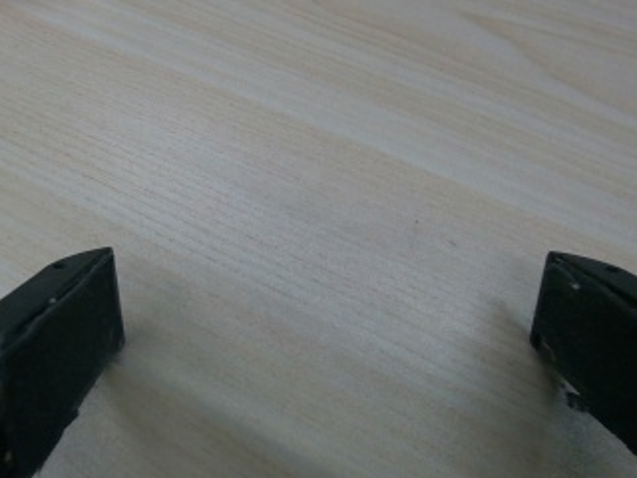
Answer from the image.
**0.07 meters: is point (80, 160) farther than that from the camera? Yes or no?**
Yes.

**Give me the depth of point (536, 192). Answer in meters. A rough figure will do. Number only.**
0.12

**Which would the camera see as farther away: point (231, 142) or point (100, 447)?**
point (231, 142)

**Which of these is closer to the viewer: point (558, 425) or point (283, 38)?**
point (558, 425)

